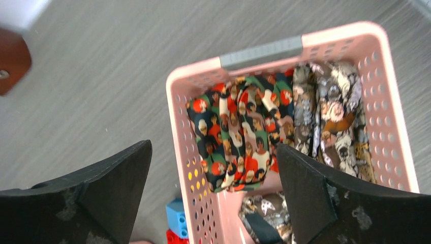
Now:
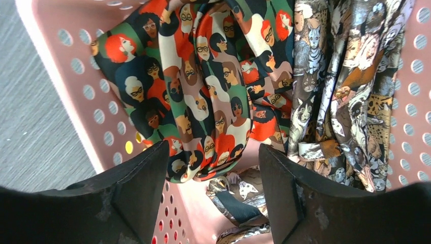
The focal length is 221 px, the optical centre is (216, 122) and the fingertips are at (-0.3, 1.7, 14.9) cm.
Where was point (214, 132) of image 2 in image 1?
[244, 155]
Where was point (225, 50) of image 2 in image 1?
[255, 110]
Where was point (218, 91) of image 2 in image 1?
[248, 131]
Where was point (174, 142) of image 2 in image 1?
[220, 165]
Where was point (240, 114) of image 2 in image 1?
[262, 147]
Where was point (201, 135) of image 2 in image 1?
[236, 154]
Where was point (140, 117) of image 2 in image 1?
[202, 143]
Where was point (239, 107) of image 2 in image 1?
[261, 143]
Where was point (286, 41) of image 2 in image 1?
[288, 105]
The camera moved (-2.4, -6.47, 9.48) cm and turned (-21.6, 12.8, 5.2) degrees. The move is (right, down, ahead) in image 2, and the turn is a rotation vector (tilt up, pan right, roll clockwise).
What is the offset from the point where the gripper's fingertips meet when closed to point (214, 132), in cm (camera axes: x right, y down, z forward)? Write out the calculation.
Same point in image 1: (244, 155)
Lens distortion: small
With the camera's turn undone = (244, 155) rotated by (21.6, -12.8, -5.2) degrees = (193, 70)
Parallax in y = 70 - 132 = -62 px
Pixels from centre = 70 - 122 = -52 px
Depth = (focal length * move down - pixels from centre * move ahead) / parallax = (221 * (-6.47) - (-52) * 9.48) / (-62) = (-1429.87 - (-492.96)) / (-62) = -936.91 / (-62) = 15.1 cm
Right of the camera = (x - centre x) * depth / focal length = (214 - 216) * 15.1 / 221 = -0.1 cm
Down from the camera = (y - centre y) * depth / focal length = (132 - 122) * 15.1 / 221 = 0.7 cm
Offset = (right, down, depth) - fingertips = (-0.1, 0.7, 15.1) - (-0.3, 1.7, 14.9) = (0.2, -1.0, 0.2) cm
Between the fingers? maybe
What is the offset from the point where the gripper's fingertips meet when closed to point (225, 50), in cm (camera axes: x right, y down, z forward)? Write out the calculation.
Same point in image 1: (255, 110)
Lens distortion: small
With the camera's turn undone = (255, 110) rotated by (21.6, -12.8, -5.2) degrees = (201, 19)
Parallax in y = 19 - 50 = -31 px
Pixels from centre = 19 - 122 = -103 px
Depth = (focal length * move down - pixels from centre * move ahead) / parallax = (221 * (-6.47) - (-103) * 9.48) / (-31) = (-1429.87 - (-976.44)) / (-31) = -453.43 / (-31) = 14.6 cm
Right of the camera = (x - centre x) * depth / focal length = (225 - 216) * 14.6 / 221 = 0.6 cm
Down from the camera = (y - centre y) * depth / focal length = (50 - 122) * 14.6 / 221 = -4.8 cm
Offset = (right, down, depth) - fingertips = (0.6, -4.8, 14.6) - (-0.3, 1.7, 14.9) = (0.9, -6.5, -0.3) cm
Between the fingers? no
